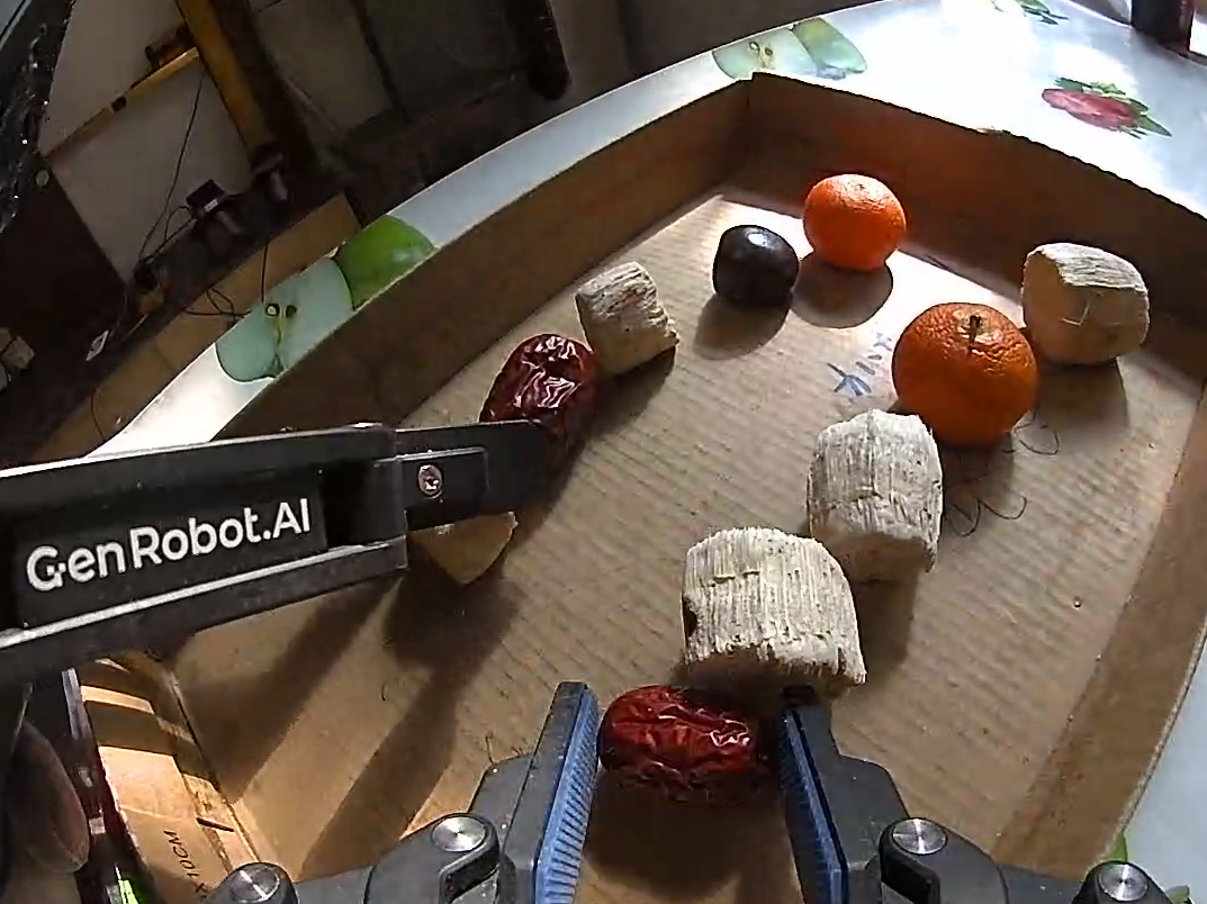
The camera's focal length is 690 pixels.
Input: How much is the width of the ridged pale block located at (872, 475), in centimeters? A rough figure will do.
Output: 3 centimetres.
Input: Camera distance of the wrinkled red date located at (685, 743), in centimeters? A rough figure will do.
Output: 11 centimetres.
